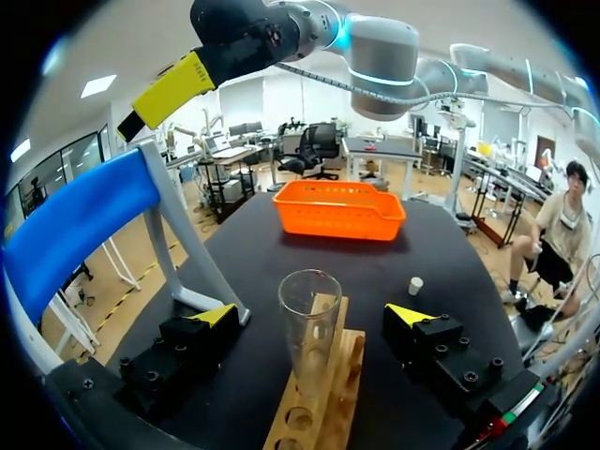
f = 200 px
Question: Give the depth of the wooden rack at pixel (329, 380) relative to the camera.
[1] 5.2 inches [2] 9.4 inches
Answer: 1

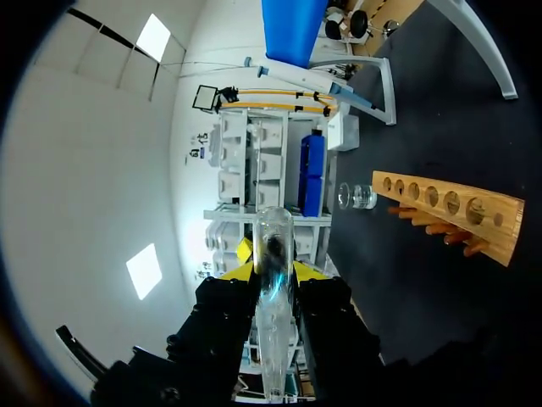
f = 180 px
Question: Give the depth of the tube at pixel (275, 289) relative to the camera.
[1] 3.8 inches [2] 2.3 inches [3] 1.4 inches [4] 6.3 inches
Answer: 4

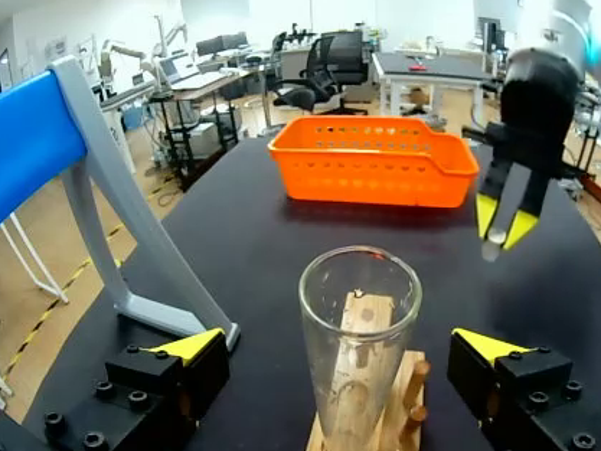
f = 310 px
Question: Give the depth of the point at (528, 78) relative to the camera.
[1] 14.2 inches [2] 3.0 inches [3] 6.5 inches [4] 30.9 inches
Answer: 3

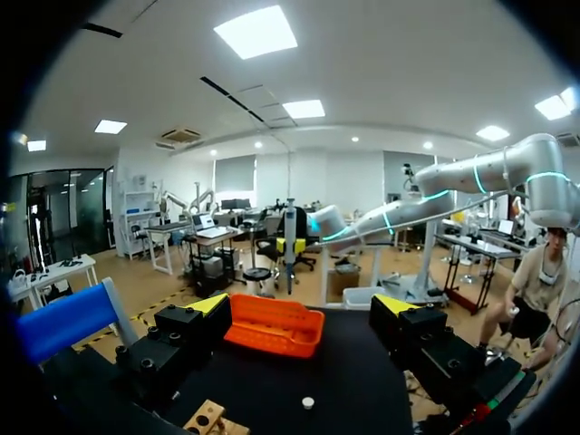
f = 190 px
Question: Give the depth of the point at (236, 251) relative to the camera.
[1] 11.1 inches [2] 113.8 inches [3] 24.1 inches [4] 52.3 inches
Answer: 2

